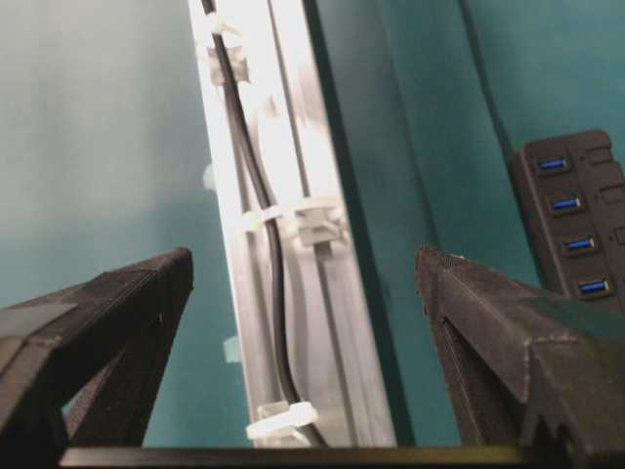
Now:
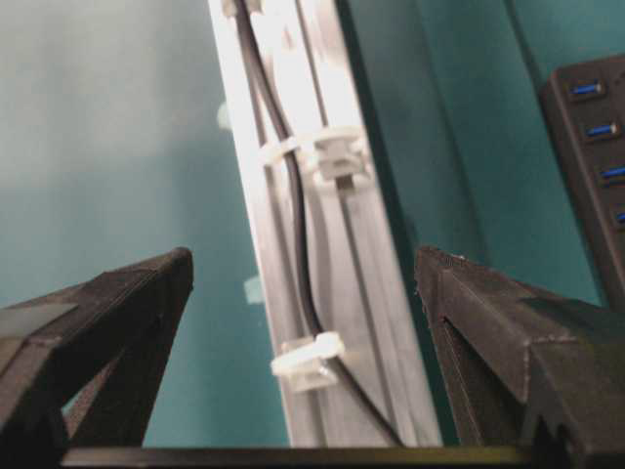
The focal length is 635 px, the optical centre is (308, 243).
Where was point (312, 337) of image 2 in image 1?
[287, 403]
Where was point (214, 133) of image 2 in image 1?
[199, 195]
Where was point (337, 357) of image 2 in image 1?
[310, 424]
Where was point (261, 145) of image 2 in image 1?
[244, 211]
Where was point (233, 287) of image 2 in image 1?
[213, 346]
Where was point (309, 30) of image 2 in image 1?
[292, 101]
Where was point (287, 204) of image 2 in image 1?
[267, 267]
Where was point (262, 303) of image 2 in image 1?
[240, 363]
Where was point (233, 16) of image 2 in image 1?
[221, 84]
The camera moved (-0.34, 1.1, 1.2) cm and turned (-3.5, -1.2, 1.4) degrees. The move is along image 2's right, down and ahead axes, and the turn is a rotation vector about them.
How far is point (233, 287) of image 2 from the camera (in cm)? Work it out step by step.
In image 1: (213, 346)
Lens distortion: small
Without the rotation = (213, 346) rotated by (3.5, 1.2, -1.4) degrees = (229, 308)
Parallax in y = 308 - 287 = 21 px
Pixels from centre = 308 - 243 = 65 px
Depth = (focal length × move down - pixels from centre × move ahead) / parallax = (635 × 1.1 - 65 × 1.2) / 21 = (698.5 - 78) / 21 = 620.5 / 21 = 29.5 cm
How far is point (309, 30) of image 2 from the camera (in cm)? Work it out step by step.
In image 1: (292, 101)
Lens distortion: small
Without the rotation = (292, 101) rotated by (3.5, 1.2, -1.4) degrees = (301, 60)
Parallax in y = 60 - 30 = 30 px
Pixels from centre = 60 - 243 = -183 px
Depth = (focal length × move down - pixels from centre × move ahead) / parallax = (635 × 1.1 - (-183) × 1.2) / 30 = (698.5 - (-219.6)) / 30 = 918.1 / 30 = 30.6 cm
